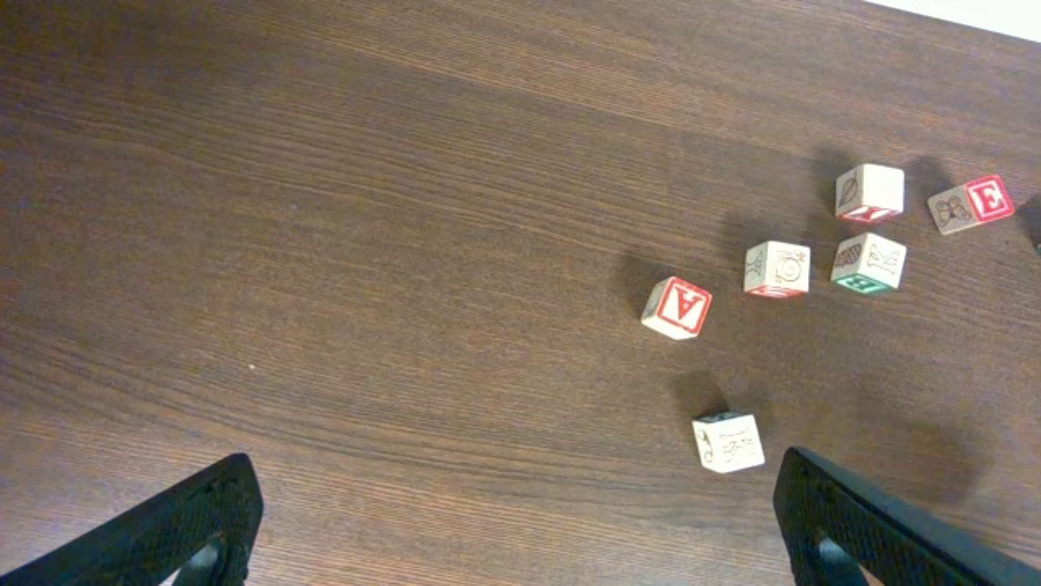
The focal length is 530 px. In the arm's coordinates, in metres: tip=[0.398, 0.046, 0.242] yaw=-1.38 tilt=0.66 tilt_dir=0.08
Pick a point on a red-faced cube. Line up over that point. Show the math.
Red-faced cube: at (973, 204)
Where the gripper would land: (485, 422)
Error right in the image ≈ 0.340 m
Error up in the image ≈ 0.152 m
Image right, in the arm's axes = (cos(yaw), sin(yaw)) = (cos(-1.38), sin(-1.38)) = (0.190, -0.982)
Image up, in the arm's axes = (-sin(yaw), cos(yaw)) = (0.982, 0.190)
Move = error right · image right + error up · image up = 0.340 · (0.190, -0.982) + 0.152 · (0.982, 0.190) = (0.214, -0.305) m
Target = tip + move = (0.398, 0.046) + (0.214, -0.305) = (0.612, -0.259) m
Distance to move = √(0.214² + (-0.305)²) = 0.373 m
Lined up before the move (within 0.02 m)? 0.373 ≥ 0.02, so no
